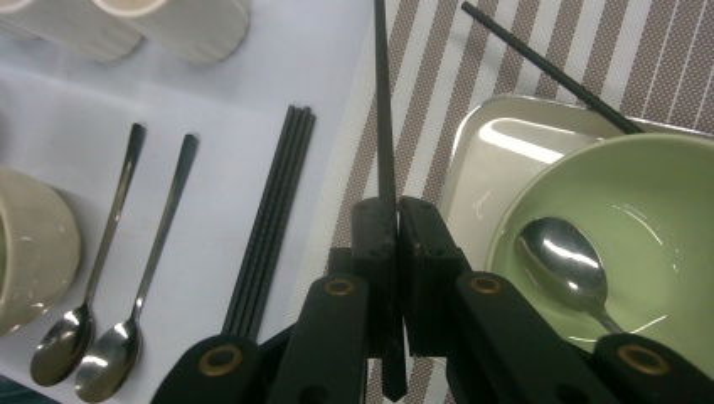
[request] When you look at this photo, can you tell me which of the two, the striped mat at (421, 108) or the spoon at (561, 261), is positioned farther away from the camera that took it?
[reply] The striped mat.
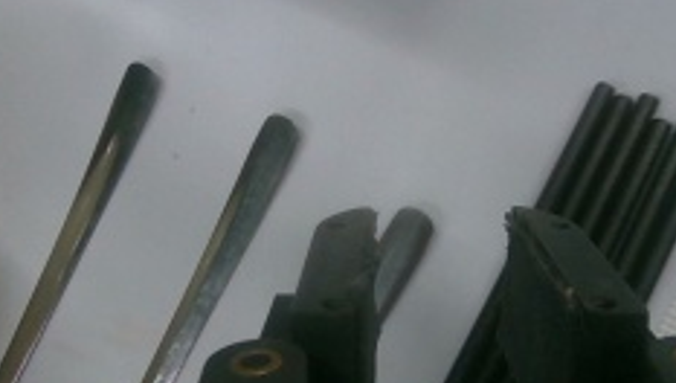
[request] When you look at this photo, can you tell me which of the two, the point at (349, 24) or the black chopsticks at (619, 184), is positioned farther away from the camera that took it?
[reply] The point at (349, 24).
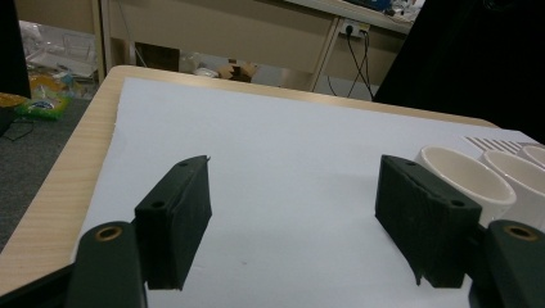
[request] When you look at this photo, can you tell me which of the two, the point at (379, 39) or the white sheet at (289, 141), is positioned farther away from the camera that took it?
[reply] The point at (379, 39).
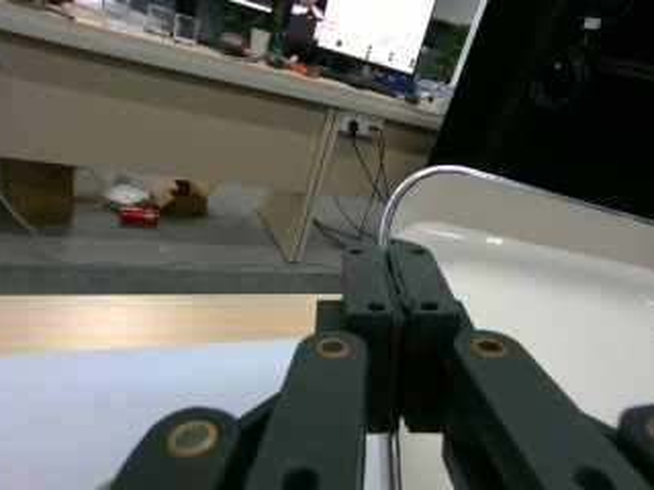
[request] When you look at this photo, can you tell me which of the two, the point at (469, 199) or the point at (58, 217), is positioned farther away from the camera that took it?
[reply] The point at (58, 217).
